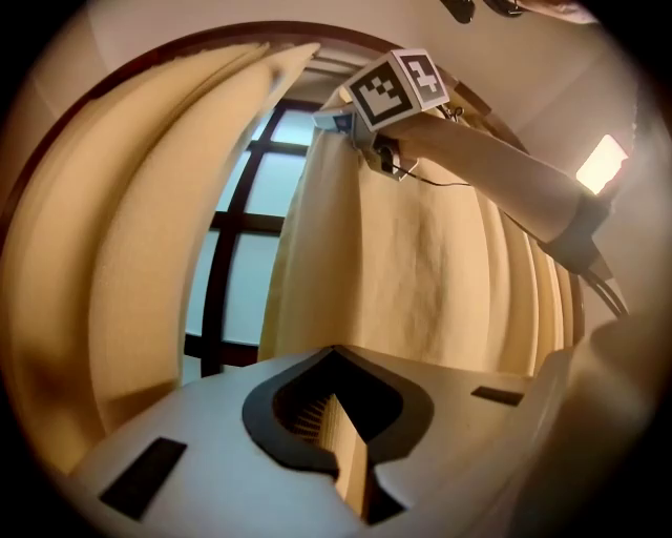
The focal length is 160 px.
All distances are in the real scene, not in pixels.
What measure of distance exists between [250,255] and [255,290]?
72 millimetres

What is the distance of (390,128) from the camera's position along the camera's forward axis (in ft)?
0.54

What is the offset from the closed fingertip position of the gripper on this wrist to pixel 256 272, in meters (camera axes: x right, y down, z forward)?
(-0.162, -0.039, 0.184)

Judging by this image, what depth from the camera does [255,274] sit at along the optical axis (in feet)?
0.96

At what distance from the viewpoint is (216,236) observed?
29.3 centimetres

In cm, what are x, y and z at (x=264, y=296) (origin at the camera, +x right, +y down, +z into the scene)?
(-13.6, 6.1, 28.6)

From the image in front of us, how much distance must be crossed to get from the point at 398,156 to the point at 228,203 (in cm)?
36.5

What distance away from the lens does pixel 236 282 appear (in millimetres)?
281

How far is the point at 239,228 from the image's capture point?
308mm

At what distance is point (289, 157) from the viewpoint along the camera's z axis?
0.38m

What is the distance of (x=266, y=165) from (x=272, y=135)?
0.482 feet

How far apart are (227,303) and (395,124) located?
15.69 inches

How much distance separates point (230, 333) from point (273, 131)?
0.58 metres

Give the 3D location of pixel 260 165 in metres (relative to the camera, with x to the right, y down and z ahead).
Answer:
(-0.196, -0.266, 0.357)

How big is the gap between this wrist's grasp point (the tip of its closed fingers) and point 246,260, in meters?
0.27

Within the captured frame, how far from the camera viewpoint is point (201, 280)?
266mm

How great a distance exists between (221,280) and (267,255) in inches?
4.20

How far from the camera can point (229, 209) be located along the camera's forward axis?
313 mm

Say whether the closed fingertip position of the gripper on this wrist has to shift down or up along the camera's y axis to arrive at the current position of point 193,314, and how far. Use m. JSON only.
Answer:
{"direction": "down", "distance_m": 0.045}

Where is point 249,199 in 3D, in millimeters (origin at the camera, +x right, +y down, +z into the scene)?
(-200, -156, 329)

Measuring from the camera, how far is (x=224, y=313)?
26.2 cm
